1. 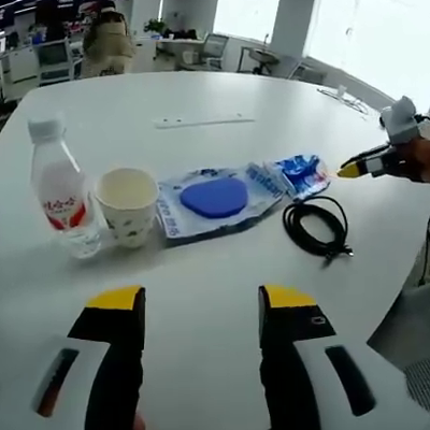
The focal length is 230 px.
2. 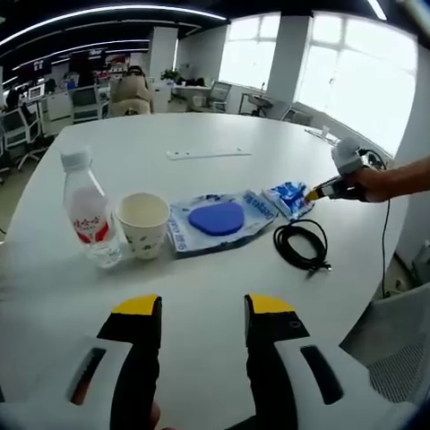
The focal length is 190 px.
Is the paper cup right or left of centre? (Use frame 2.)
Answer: left
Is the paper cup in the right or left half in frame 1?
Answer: left
